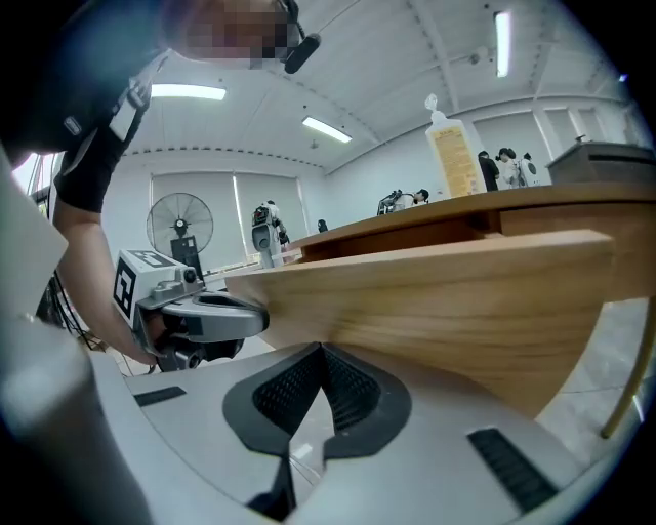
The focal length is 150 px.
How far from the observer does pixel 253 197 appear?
3208mm

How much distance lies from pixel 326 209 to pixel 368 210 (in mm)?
1303

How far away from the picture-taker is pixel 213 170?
2.465 m

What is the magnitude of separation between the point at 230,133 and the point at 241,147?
472 millimetres

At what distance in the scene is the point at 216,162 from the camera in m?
2.448

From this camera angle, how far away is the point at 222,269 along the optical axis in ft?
9.088

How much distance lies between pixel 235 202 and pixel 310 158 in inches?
88.43

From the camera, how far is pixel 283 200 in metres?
3.706

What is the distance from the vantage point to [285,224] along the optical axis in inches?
148.32

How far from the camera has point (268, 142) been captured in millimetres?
2614

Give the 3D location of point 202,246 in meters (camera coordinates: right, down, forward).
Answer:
(-1.466, -0.234, 1.584)

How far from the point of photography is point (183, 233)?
4.646 feet

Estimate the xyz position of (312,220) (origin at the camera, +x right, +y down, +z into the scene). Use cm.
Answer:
(-33.6, -123.8, 416.2)

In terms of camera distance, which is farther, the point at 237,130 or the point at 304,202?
the point at 304,202

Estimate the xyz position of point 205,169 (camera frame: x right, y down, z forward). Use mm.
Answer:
(-2354, -1912, 2340)

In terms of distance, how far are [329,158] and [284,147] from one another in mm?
1369

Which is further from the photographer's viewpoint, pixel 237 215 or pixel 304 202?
pixel 304 202

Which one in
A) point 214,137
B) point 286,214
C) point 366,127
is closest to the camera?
point 214,137

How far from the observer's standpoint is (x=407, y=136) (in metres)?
2.611

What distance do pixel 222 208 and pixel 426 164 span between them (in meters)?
4.345

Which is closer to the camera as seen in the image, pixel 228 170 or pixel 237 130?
pixel 237 130

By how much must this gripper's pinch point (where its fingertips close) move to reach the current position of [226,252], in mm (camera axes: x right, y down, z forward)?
(-2002, -325, 2760)

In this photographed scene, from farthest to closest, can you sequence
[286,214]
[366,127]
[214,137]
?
[286,214] → [366,127] → [214,137]

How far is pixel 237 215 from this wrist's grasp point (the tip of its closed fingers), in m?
3.619

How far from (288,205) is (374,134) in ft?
8.757

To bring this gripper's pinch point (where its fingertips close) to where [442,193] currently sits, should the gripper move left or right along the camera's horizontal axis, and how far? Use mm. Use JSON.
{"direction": "right", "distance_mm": 2257}
